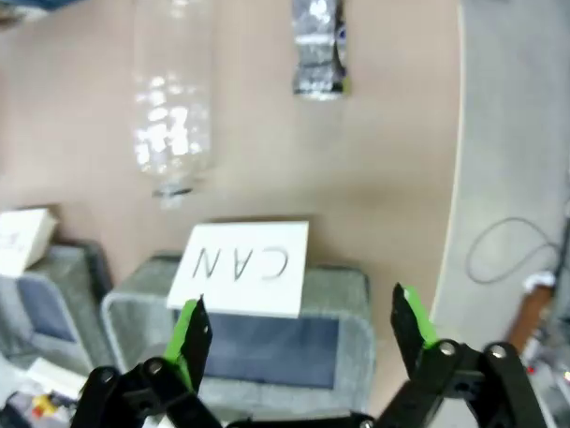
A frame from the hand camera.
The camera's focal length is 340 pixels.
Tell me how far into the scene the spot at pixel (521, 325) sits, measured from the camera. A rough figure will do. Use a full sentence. From the viewpoint of this photo, the spot at pixel (521, 325) is 123 cm away.
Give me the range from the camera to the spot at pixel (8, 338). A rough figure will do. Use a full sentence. By my estimate, the spot at pixel (8, 338) is 45 cm from the camera.
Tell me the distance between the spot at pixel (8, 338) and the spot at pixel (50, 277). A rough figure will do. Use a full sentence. The spot at pixel (50, 277) lies at a distance from the spot at pixel (8, 338) of about 30 cm.
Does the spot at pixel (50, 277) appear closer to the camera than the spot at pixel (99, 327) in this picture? yes
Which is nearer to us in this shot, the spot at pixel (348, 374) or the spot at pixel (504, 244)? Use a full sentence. Of the spot at pixel (348, 374) and the spot at pixel (504, 244), nearest the camera position is the spot at pixel (348, 374).
